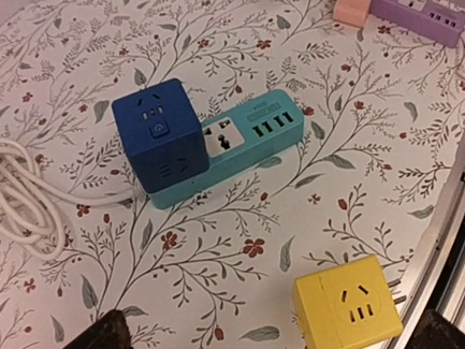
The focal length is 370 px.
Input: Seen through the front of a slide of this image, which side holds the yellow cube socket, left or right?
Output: right
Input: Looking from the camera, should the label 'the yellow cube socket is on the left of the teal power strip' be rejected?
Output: yes
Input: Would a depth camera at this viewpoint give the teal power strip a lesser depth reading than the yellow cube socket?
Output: no
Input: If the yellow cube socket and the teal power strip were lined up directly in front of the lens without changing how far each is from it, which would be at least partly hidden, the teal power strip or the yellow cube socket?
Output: the teal power strip
